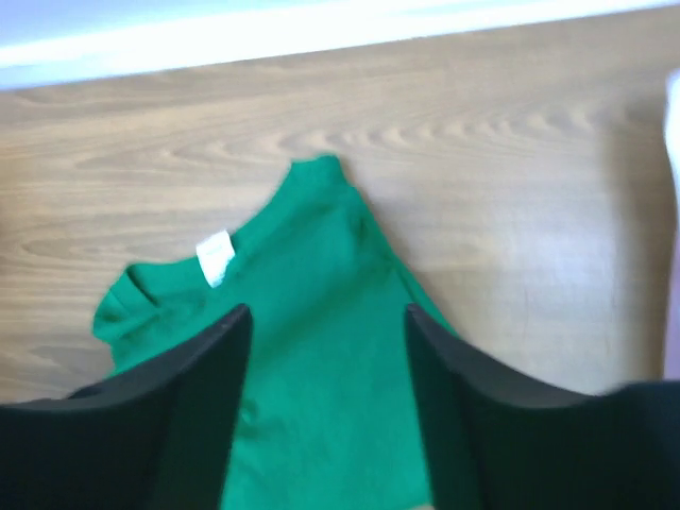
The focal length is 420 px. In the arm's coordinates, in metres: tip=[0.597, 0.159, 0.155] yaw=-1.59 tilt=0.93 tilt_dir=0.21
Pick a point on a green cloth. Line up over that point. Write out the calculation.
Green cloth: at (326, 440)
Where the gripper would land: (386, 294)
Offset right in the image ~ -0.036 m
Offset up in the image ~ -0.090 m
Image right, in the arm's axes = (cos(yaw), sin(yaw)) = (cos(-1.59), sin(-1.59)) = (-0.019, -1.000)
Image up, in the arm's axes = (-sin(yaw), cos(yaw)) = (1.000, -0.019)
Move = offset right * image right + offset up * image up = -0.036 * (-0.019, -1.000) + (-0.090) * (1.000, -0.019) = (-0.089, 0.038) m
New position = tip + move = (0.597, 0.159) + (-0.089, 0.038) = (0.508, 0.197) m
Length of the move = sqrt((-0.089)**2 + 0.038**2) = 0.097 m
Already lined up (within 0.02 m)? 0.097 >= 0.02, so no
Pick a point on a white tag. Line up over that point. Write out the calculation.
White tag: at (216, 250)
Where the gripper would land: (386, 294)
Offset right in the image ~ -0.129 m
Offset up in the image ~ 0.030 m
Image right, in the arm's axes = (cos(yaw), sin(yaw)) = (cos(-1.59), sin(-1.59)) = (-0.019, -1.000)
Image up, in the arm's axes = (-sin(yaw), cos(yaw)) = (1.000, -0.019)
Move = offset right * image right + offset up * image up = -0.129 * (-0.019, -1.000) + 0.030 * (1.000, -0.019) = (0.032, 0.128) m
New position = tip + move = (0.597, 0.159) + (0.032, 0.128) = (0.629, 0.287) m
Length of the move = sqrt(0.032**2 + 0.128**2) = 0.132 m
Already lined up (within 0.02 m)? 0.132 >= 0.02, so no
